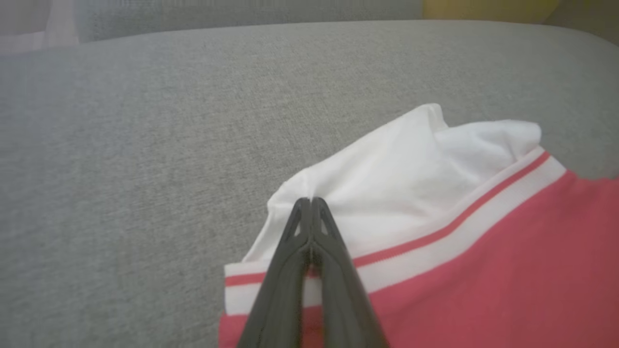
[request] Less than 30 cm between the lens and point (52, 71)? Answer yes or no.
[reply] yes
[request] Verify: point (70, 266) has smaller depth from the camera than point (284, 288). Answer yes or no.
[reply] no
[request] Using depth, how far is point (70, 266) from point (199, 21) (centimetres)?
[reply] 31.9 cm
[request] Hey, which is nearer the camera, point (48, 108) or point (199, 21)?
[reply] point (48, 108)
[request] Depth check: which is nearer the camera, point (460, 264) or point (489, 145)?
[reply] point (460, 264)
